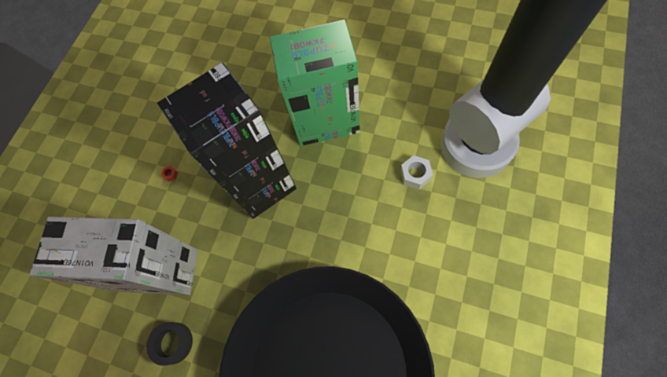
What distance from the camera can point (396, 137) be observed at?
0.576 metres

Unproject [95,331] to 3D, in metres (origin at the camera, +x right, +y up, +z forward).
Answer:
(-0.312, -0.187, 0.511)

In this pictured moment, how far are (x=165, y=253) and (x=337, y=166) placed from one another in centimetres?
25.5

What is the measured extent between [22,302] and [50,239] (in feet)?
0.722

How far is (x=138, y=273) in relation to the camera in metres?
0.398

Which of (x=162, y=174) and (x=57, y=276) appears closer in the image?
(x=57, y=276)

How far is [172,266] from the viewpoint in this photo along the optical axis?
469 mm

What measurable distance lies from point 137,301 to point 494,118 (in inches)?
19.76

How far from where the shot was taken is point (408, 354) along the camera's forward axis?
1.509 feet

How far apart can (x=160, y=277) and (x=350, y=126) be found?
314mm

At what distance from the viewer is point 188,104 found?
371mm

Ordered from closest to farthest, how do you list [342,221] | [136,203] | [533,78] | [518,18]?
1. [518,18]
2. [533,78]
3. [342,221]
4. [136,203]

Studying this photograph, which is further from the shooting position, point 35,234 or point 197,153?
point 35,234

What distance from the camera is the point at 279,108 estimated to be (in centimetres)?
61.0

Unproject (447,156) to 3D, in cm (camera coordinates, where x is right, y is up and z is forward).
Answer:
(15.8, 4.4, 54.3)

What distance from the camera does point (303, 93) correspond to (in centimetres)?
46.4

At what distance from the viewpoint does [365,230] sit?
530mm

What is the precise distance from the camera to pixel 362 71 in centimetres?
62.3

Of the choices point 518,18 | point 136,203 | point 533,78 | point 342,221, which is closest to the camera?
point 518,18

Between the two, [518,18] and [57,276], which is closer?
[518,18]

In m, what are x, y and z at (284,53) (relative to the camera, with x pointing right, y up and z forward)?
(-0.056, 0.153, 0.444)

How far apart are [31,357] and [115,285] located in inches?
7.74

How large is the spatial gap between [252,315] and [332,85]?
0.292 metres
